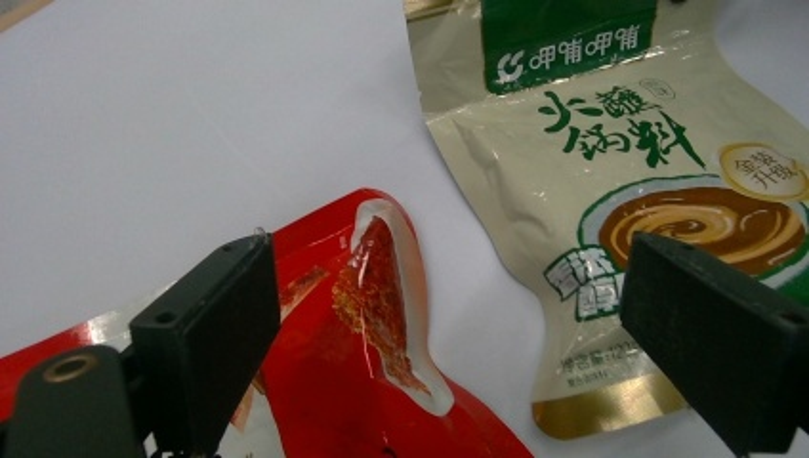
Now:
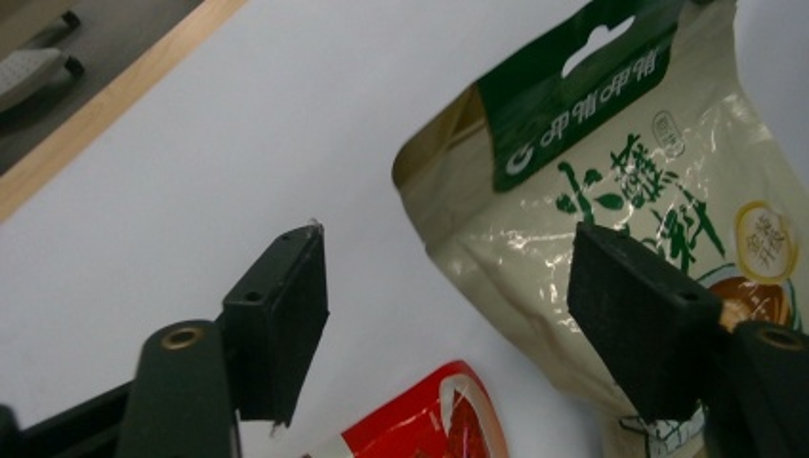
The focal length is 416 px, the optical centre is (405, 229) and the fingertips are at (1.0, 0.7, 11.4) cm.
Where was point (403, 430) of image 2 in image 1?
[315, 248]
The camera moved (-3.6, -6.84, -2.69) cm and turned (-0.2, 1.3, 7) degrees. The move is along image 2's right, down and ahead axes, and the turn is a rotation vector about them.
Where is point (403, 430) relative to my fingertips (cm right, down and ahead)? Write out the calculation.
Same point in image 1: (315, 248)
Lens distortion: small
With the camera's turn undone = (315, 248) rotated by (0.2, -1.3, -7) degrees = (308, 258)
Disparity in y = 258 - 430 = -172 px
Pixels from centre = 258 - 229 = 29 px
Depth = (focal length * move down - pixels from centre * move ahead) / disparity = (416 * (-6.84) - 29 * (-2.69)) / (-172) = (-2845.44 - (-78.01)) / (-172) = -2767.43 / (-172) = 16.1 cm
Right of the camera = (x - centre x) * depth / focal length = (403 - 405) * 16.1 / 416 = -0.1 cm
Down from the camera = (y - centre y) * depth / focal length = (430 - 229) * 16.1 / 416 = 7.8 cm
Offset = (right, down, depth) - fingertips = (-0.1, 7.8, 16.1) - (1.0, 0.7, 11.4) = (-1.1, 7.1, 4.7) cm
Between the fingers? no
